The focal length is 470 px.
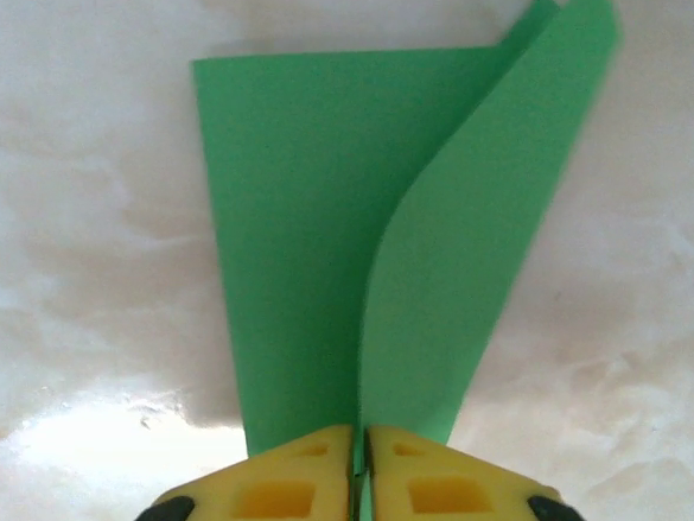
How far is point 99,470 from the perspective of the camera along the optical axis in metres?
0.10

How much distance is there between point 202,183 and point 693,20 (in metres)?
0.11

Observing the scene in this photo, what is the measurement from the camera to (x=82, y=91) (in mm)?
86

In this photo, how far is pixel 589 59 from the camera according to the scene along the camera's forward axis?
0.09 metres

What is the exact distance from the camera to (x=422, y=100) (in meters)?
0.09

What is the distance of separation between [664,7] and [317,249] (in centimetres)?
8.8

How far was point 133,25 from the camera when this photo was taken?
8.5 centimetres

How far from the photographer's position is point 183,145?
90 mm

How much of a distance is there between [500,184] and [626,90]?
0.03 metres

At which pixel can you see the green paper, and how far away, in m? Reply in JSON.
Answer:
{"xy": [323, 243], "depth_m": 0.097}

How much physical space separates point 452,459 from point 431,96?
67 mm

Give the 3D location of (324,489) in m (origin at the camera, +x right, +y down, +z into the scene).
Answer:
(-0.003, 0.033, 0.066)

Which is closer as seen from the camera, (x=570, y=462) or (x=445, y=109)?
(x=445, y=109)

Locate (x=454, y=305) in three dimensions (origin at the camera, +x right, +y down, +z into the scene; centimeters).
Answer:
(2.4, 1.0, 10.3)

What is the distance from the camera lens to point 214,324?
9.8cm

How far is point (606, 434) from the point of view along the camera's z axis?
117mm

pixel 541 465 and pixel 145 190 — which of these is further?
pixel 541 465
